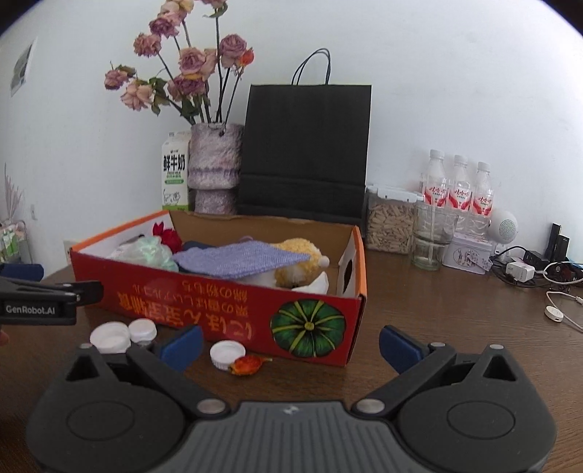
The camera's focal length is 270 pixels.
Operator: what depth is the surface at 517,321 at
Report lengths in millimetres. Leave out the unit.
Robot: 282
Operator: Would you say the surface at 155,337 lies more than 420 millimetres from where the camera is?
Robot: no
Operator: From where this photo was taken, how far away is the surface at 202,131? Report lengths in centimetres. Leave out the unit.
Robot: 50.1
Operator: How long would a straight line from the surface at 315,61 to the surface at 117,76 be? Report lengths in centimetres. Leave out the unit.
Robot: 46.9
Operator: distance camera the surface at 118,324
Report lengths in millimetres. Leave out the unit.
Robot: 213
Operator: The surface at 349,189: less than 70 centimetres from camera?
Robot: yes
